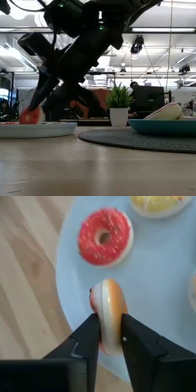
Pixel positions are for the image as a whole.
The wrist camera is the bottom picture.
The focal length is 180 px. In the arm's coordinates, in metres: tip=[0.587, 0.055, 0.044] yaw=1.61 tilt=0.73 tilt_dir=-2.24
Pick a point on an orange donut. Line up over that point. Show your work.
Orange donut: pixel (109, 311)
Going straight down, the gripper lands at: (113, 323)
Error right in the image: about 0.003 m
Error up in the image: about 0.008 m
Image right, in the arm's axes = (cos(yaw), sin(yaw)) = (cos(1.61), sin(1.61)) = (-0.039, 0.999)
Image up, in the arm's axes = (-sin(yaw), cos(yaw)) = (-0.999, -0.039)
Move = error right * image right + error up * image up = 0.003 * (-0.039, 0.999) + 0.008 * (-0.999, -0.039) = (-0.008, 0.003) m
Target = tip + move = (0.587, 0.055) + (-0.008, 0.003) = (0.579, 0.058) m
Distance to move = sqrt((-0.008)^2 + 0.003^2) = 0.009 m
Lined up already (within 0.02 m)? 0.009 < 0.02, so yes
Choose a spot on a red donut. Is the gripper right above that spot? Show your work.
Red donut: pixel (105, 236)
Going straight down, the gripper lands at: (113, 323)
Error right in the image: about -0.019 m
Error up in the image: about 0.069 m
Image right, in the arm's axes = (cos(yaw), sin(yaw)) = (cos(1.61), sin(1.61)) = (-0.039, 0.999)
Image up, in the arm's axes = (-sin(yaw), cos(yaw)) = (-0.999, -0.039)
Move = error right * image right + error up * image up = -0.019 * (-0.039, 0.999) + 0.069 * (-0.999, -0.039) = (-0.068, -0.022) m
Target = tip + move = (0.587, 0.055) + (-0.068, -0.022) = (0.519, 0.033) m
Distance to move = sqrt((-0.068)^2 + (-0.022)^2) = 0.071 m
Lined up (within 0.02 m)? 0.071 >= 0.02, so no
